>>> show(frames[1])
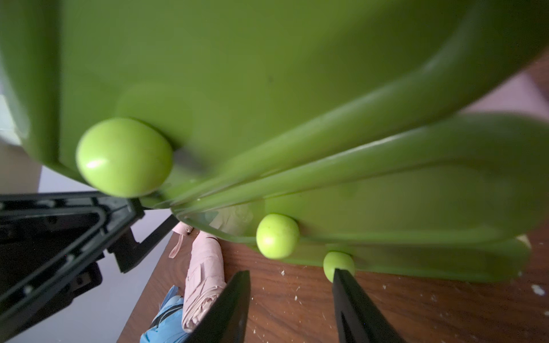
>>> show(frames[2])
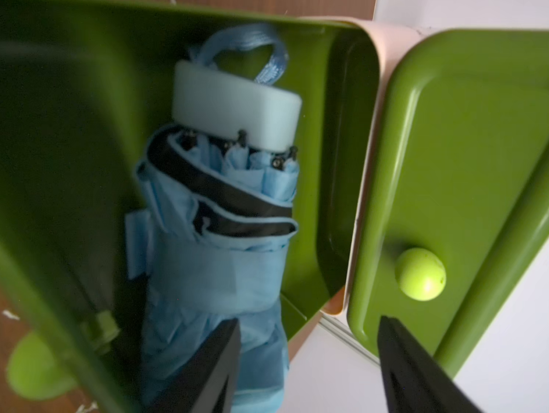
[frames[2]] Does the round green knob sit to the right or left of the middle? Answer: right
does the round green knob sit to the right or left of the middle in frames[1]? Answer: left
